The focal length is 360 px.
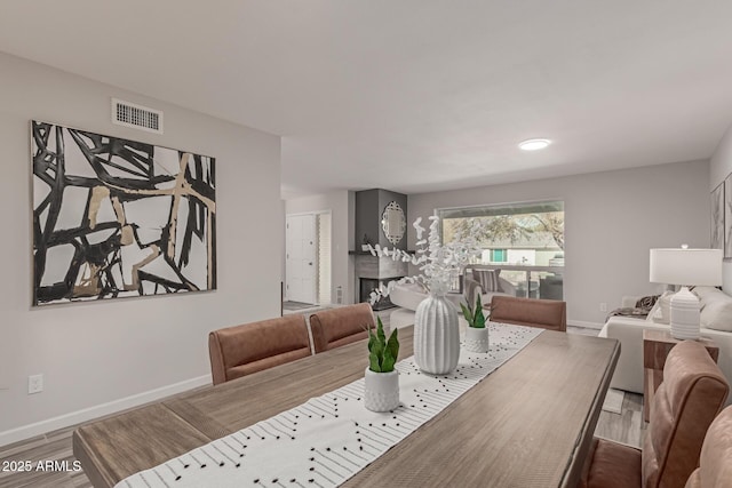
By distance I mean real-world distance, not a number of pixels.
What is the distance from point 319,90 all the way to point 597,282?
510 centimetres

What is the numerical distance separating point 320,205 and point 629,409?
6.07 meters

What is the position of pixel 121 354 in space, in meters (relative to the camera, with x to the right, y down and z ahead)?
(-1.81, 0.82, 2.65)

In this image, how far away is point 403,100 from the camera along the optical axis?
282cm

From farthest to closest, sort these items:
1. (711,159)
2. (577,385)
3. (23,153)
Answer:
(711,159)
(23,153)
(577,385)

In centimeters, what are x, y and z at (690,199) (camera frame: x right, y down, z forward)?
(435, -60, 479)

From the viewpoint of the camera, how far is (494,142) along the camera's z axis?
3.88 m

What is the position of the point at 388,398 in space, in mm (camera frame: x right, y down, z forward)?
(66, 455, 1052)

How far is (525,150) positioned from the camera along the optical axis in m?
4.15

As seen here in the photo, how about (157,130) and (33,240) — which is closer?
(33,240)

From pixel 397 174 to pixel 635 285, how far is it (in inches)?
150

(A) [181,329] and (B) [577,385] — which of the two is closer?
(B) [577,385]

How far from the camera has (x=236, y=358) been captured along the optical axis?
146 cm

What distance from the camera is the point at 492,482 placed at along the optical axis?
734mm

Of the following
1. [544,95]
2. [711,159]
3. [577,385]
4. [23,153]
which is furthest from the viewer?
[711,159]

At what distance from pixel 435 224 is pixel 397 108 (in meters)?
1.93

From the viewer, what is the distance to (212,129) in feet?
10.4

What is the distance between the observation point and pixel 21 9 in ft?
5.80

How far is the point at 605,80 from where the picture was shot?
8.07 feet

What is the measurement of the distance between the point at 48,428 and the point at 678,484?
127 inches

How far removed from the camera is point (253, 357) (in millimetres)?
1525

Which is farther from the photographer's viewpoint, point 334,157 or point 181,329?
point 334,157

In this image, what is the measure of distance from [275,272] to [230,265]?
0.50 metres
